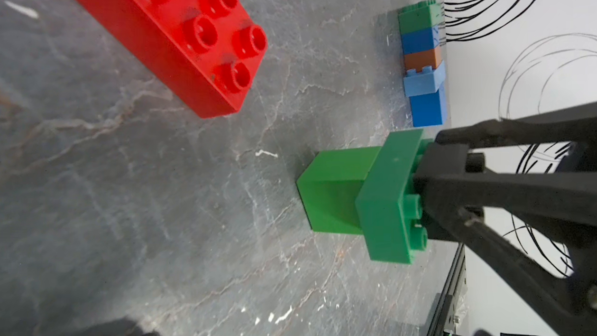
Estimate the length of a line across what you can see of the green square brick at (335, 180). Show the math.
Physical span ≈ 4.3 cm
Edge pixels: (324, 231), (342, 150)
Span in pixels = √((342 − 324)² + (231 − 150)²) = 83 px
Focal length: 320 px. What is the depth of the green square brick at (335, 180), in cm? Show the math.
Depth = focal length × physical span / span in pixels = 320 × 4.3 / 83 = 16.6 cm
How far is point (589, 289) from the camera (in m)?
0.108
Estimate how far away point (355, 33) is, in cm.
23.7
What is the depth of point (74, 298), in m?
0.082
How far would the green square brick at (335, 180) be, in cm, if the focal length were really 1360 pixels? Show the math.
Depth = focal length × physical span / span in pixels = 1360 × 4.3 / 83 = 70.5 cm
